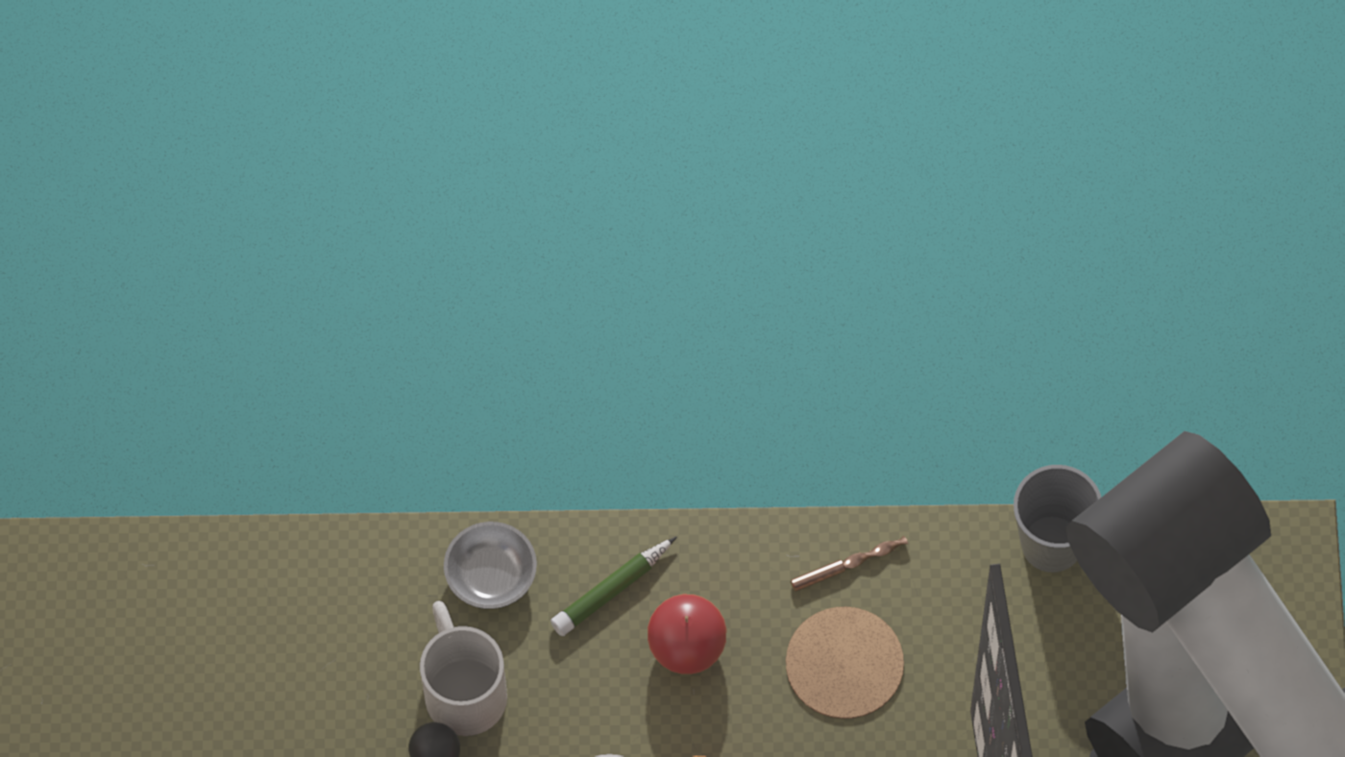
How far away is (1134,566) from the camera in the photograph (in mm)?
3533

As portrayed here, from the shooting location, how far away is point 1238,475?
3.559 metres

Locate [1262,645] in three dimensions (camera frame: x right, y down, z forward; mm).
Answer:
(433, 196, 3611)

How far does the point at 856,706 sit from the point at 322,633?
0.450m

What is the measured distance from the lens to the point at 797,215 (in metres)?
5.006

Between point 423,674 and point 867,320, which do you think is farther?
point 867,320

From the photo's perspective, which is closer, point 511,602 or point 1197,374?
point 511,602

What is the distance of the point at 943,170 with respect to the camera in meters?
5.025

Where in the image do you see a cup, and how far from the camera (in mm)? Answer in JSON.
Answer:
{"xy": [1051, 513], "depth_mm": 4133}

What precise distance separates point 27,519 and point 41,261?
881mm

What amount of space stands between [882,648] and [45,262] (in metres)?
1.260

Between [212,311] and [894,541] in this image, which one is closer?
[894,541]

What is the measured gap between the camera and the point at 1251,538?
3573 millimetres

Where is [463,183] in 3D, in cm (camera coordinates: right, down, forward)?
(-21.3, -20.0, 502.5)

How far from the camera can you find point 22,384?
194.50 inches

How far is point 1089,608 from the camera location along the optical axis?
410.9 cm

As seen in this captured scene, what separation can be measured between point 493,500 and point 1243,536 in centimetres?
144.7

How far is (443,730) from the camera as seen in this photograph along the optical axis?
158.70 inches
